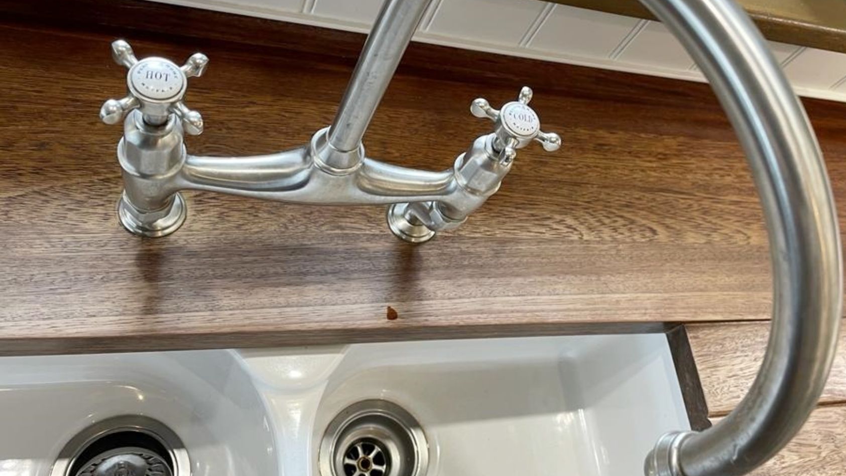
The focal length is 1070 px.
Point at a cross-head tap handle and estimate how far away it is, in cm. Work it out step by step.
Position in the image: (154, 89)
Edge pixels: (127, 83), (200, 114)
Apparent size = √((200 − 127)² + (114 − 83)²) = 79 px
Actual size ≈ 4.5 cm
Distance = focal length × actual size / apparent size = 1070 × 4.5 / 79 = 60.9 cm
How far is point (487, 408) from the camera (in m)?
0.916
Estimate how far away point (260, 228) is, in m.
0.756
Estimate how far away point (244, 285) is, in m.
0.731
